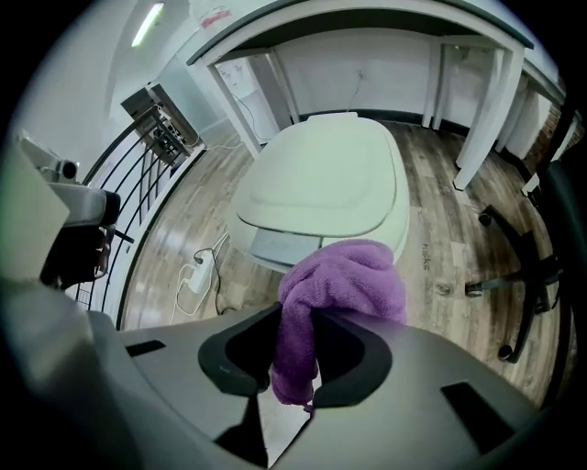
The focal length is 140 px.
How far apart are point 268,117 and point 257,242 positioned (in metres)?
1.16

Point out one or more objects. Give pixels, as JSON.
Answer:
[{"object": "cloth", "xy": [339, 285]}]

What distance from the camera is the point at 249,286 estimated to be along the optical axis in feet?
1.81

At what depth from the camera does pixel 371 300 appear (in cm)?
8.5

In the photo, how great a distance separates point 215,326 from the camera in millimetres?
61

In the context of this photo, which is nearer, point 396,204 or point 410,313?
point 396,204

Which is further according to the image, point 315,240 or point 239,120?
point 239,120

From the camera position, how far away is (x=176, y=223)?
3.315ft

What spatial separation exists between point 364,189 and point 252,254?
11.9 cm

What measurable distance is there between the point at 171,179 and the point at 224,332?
2.39 metres

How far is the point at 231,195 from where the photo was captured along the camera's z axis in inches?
34.76

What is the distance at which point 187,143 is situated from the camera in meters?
1.56

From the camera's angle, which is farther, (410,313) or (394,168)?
(410,313)

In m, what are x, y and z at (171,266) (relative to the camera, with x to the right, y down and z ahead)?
(-0.890, 0.215, 0.782)

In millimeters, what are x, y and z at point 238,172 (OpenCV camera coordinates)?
(-475, -524, 1017)

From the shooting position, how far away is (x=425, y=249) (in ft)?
1.34

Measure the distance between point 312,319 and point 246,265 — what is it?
22.34 inches

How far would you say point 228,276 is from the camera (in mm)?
605
